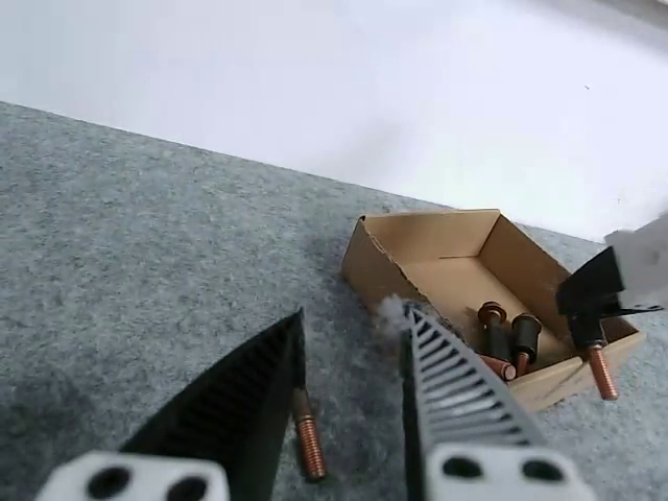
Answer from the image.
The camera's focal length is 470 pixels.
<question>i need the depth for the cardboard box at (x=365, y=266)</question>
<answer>33.1 centimetres.</answer>
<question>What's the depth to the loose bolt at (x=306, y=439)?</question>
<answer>23.2 centimetres.</answer>
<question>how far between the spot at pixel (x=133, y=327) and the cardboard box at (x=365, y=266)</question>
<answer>15.4 centimetres.</answer>
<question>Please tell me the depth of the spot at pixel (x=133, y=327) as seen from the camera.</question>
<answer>26.2 centimetres.</answer>
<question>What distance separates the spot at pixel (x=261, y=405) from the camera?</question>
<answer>9.3 centimetres.</answer>
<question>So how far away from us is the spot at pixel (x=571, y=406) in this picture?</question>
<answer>31.8 centimetres.</answer>
